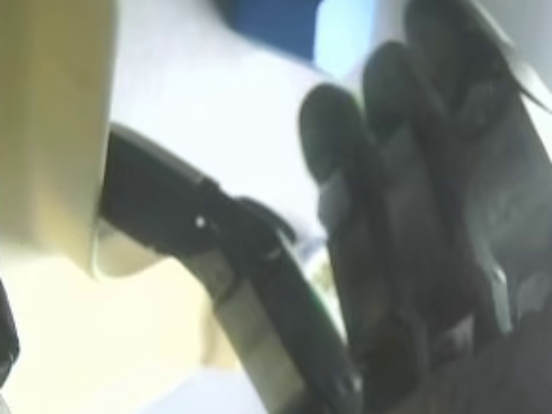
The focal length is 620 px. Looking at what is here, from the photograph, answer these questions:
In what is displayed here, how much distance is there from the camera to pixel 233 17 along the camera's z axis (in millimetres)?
218

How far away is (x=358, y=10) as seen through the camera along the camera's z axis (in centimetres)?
20.4

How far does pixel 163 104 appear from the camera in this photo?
0.21m

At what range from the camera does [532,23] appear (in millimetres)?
278

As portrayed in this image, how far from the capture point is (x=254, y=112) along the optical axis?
0.798ft

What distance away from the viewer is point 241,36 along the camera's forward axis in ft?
0.74

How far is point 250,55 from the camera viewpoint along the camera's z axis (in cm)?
23.1

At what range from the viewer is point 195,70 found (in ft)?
0.71
